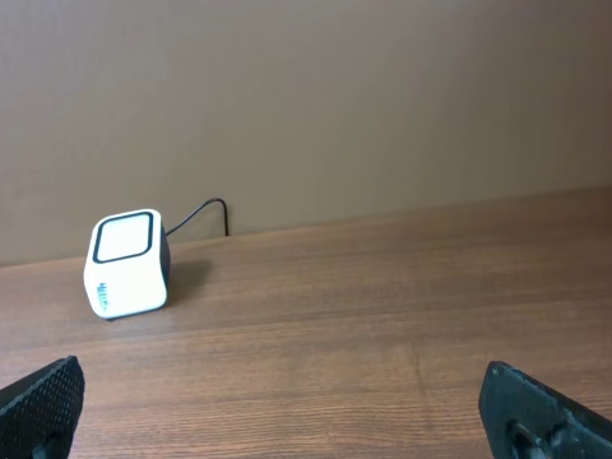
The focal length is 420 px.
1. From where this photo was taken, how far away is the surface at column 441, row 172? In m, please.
0.615
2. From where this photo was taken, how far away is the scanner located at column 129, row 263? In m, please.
0.466
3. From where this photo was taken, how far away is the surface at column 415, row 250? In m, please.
0.528
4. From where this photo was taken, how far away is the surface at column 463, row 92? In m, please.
0.564
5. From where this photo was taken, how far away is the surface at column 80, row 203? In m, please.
0.626
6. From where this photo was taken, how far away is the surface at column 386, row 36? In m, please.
0.531
